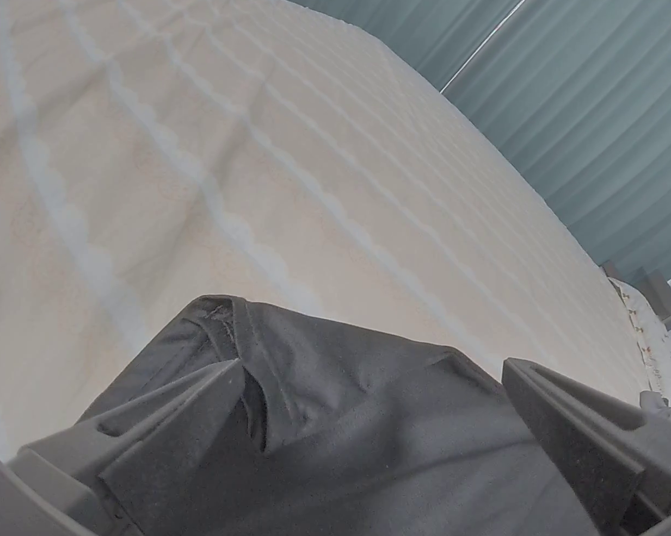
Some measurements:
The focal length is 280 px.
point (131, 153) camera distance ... 14.4 centimeters
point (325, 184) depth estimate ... 22.7 centimeters
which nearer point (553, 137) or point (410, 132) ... point (410, 132)
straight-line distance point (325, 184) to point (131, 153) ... 14.3 centimeters
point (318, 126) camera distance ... 27.1 centimeters
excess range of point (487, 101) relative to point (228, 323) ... 94.5 centimeters
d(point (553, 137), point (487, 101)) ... 36.6 centimeters
